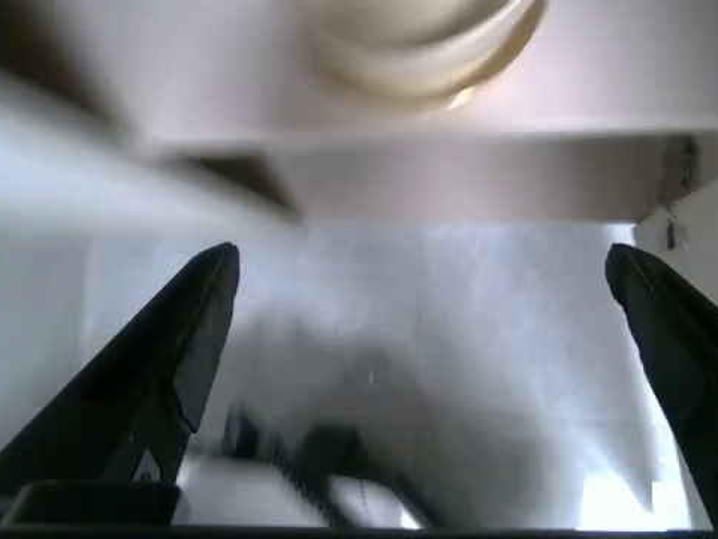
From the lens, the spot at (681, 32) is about 28.3 cm away.
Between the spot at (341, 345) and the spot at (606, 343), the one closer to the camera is the spot at (606, 343).
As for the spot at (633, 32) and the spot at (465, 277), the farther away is the spot at (465, 277).
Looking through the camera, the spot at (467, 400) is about 68.4 cm away.
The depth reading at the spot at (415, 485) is 69.7 cm.
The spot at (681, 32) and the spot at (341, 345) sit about 56.4 cm from each other.
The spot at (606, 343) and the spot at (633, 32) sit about 45.1 cm from each other.
